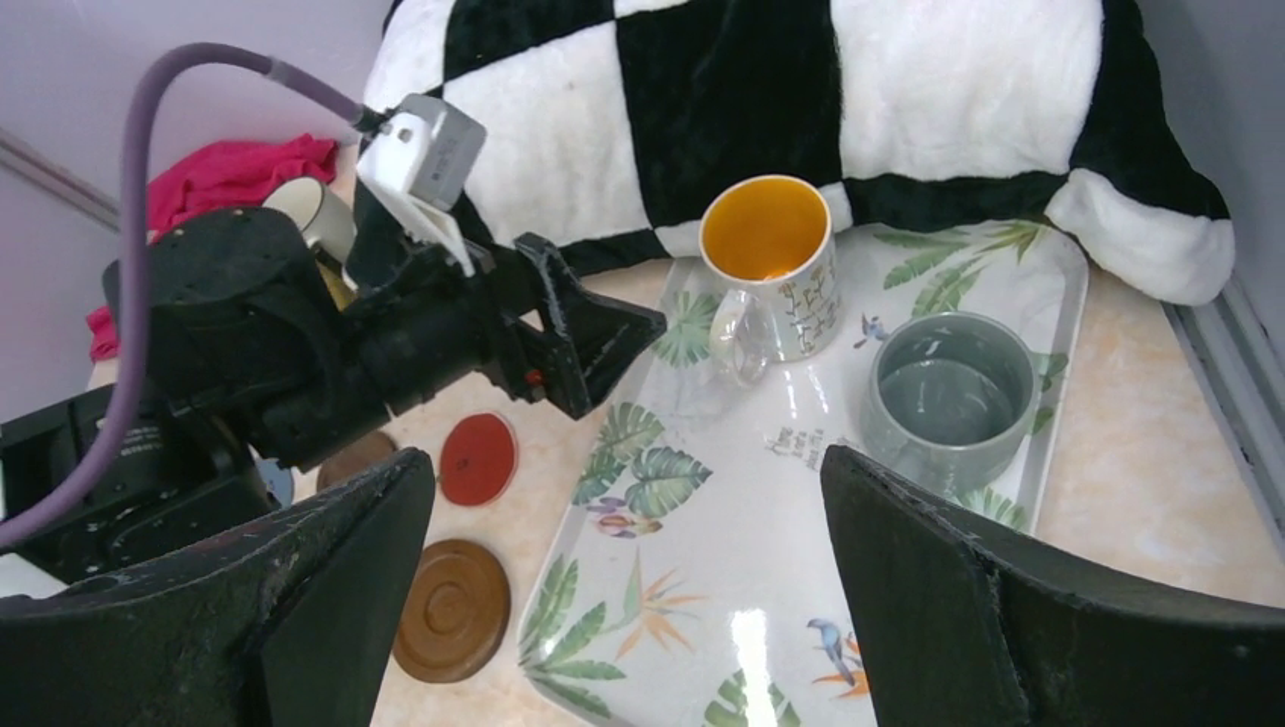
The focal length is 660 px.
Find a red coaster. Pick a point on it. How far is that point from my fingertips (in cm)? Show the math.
Where the fingertips would meet: at (625, 458), depth ≈ 14.9 cm
Red coaster: at (479, 459), depth ≈ 57.6 cm
Ahead = object depth − fingertip depth = 57.6 − 14.9 = 42.7 cm
Right of the fingertips ≈ -14.0 cm
Down from the fingertips ≈ 6.0 cm
Straight-line distance = √(ahead² + right² + down²) = √(42.7² + (-14.0)² + 6.0²) = 45.3 cm
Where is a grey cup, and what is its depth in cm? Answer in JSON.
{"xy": [946, 397], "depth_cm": 45.4}
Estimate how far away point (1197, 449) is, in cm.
40.8
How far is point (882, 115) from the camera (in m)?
0.420
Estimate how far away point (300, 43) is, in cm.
71.2
